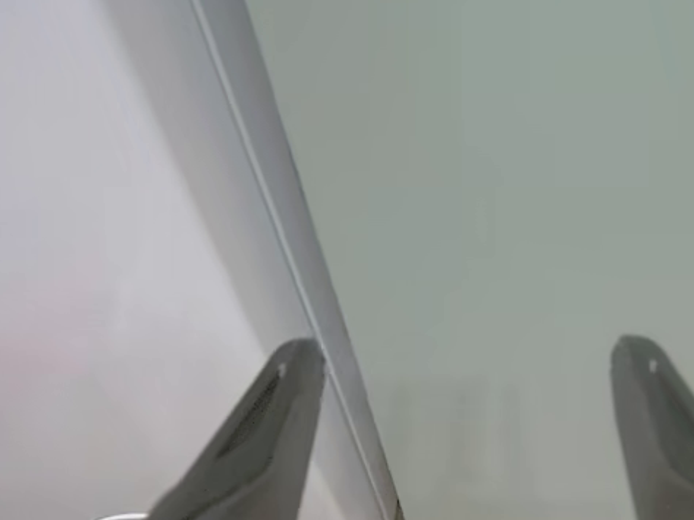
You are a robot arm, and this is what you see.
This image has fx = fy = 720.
Which is closer to where the photo was taken from, pixel (16, 506) or pixel (297, 222)?
Answer: pixel (297, 222)
Judging from the image, how far is pixel (570, 40) from pixel (211, 183)? Use centimetres. Just the number.
Answer: 13.2
How far is pixel (408, 72) away from pixel (297, 222)? Use centimetres. Just the number.
Answer: 8.5
Answer this for the image: pixel (211, 183) closer to the camera than pixel (417, 485)? Yes or no?
Answer: yes
